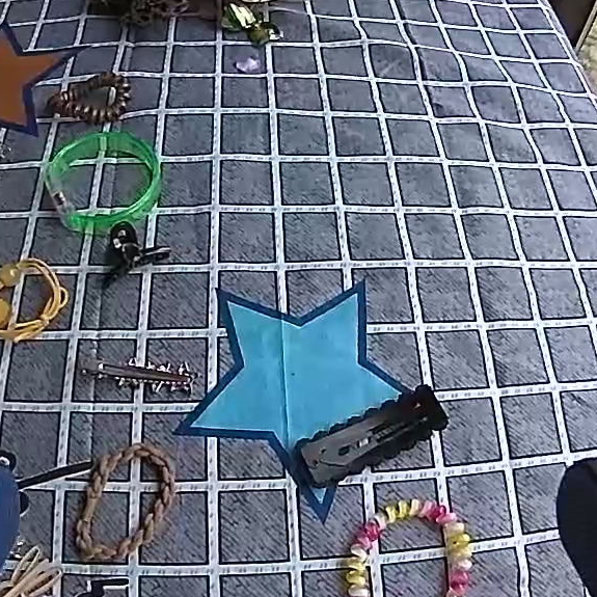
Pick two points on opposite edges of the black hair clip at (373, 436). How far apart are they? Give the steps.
Actual size ≈ 8.4 cm
Edges: (298, 473), (440, 405)
Apparent size = √((440 - 298)² + (473 - 405)²) = 157 px
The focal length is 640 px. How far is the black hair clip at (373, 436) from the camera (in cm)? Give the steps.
Distance = focal length × actual size / apparent size = 640 × 8.4 / 157 = 34.2 cm
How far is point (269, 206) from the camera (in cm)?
40.7
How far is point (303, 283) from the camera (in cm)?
37.8
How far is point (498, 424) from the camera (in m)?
0.340
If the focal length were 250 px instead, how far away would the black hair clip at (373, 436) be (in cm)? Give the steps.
Distance = focal length × actual size / apparent size = 250 × 8.4 / 157 = 13.4 cm
